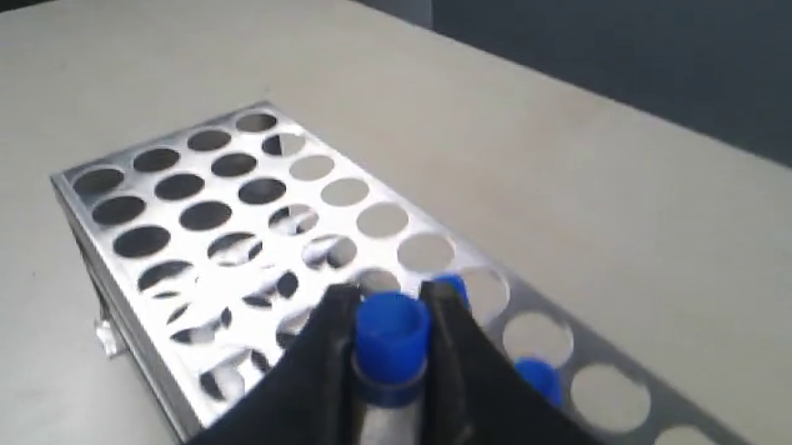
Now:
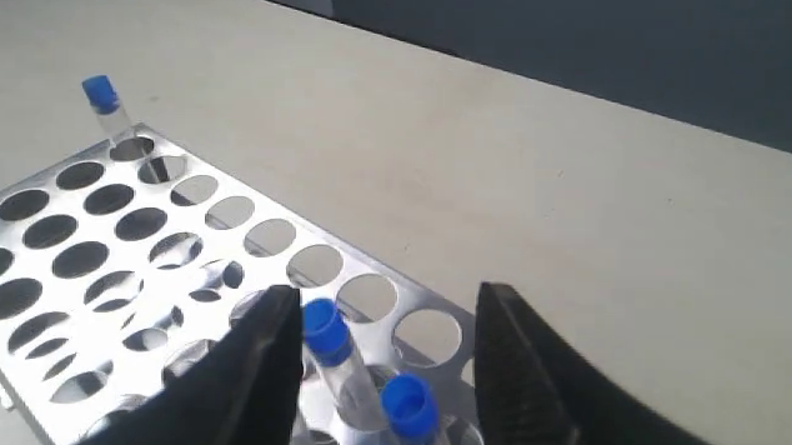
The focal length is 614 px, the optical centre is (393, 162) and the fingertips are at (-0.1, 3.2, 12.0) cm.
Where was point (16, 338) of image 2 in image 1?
[145, 278]
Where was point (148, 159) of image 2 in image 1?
[271, 134]
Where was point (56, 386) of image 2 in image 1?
[179, 328]
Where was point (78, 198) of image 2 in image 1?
[205, 160]
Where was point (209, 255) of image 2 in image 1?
[323, 229]
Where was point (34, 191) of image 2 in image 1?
[166, 149]
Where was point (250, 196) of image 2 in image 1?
[365, 180]
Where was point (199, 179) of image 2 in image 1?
[317, 158]
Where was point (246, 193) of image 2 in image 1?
[361, 176]
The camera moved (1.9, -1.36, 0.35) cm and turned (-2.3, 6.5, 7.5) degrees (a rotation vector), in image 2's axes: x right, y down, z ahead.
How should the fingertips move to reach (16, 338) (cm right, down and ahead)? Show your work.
In image 1: (145, 278)
Lens distortion: small
With the camera's turn undone = (145, 278) rotated by (2.3, -6.5, -7.5) degrees = (79, 296)
Shift in x = 79 - 16 = 63 px
Pixels from centre = 79 - 393 = -314 px
Depth = (focal length * move right - pixels from centre * move ahead) / shift = (614 * 1.9 - (-314) * 0.35) / 63 = (1166.6 - (-109.9)) / 63 = 1276.5 / 63 = 20.3 cm
Right of the camera: about -12.3 cm
Down from the camera: about 5.8 cm
Offset = (right, down, depth) - fingertips = (-12.3, 5.8, 20.3) - (-0.1, 3.2, 12.0) = (-12.2, 2.6, 8.3) cm
Between the fingers? no
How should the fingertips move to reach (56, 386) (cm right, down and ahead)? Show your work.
In image 1: (179, 328)
Lens distortion: small
With the camera's turn undone = (179, 328) rotated by (2.3, -6.5, -7.5) degrees = (124, 341)
Shift in x = 124 - 56 = 68 px
Pixels from centre = 124 - 393 = -269 px
Depth = (focal length * move right - pixels from centre * move ahead) / shift = (614 * 1.9 - (-269) * 0.35) / 68 = (1166.6 - (-94.15)) / 68 = 1260.75 / 68 = 18.5 cm
Right of the camera: about -10.0 cm
Down from the camera: about 6.7 cm
Offset = (right, down, depth) - fingertips = (-10.0, 6.7, 18.5) - (-0.1, 3.2, 12.0) = (-9.9, 3.5, 6.5) cm
Between the fingers? no
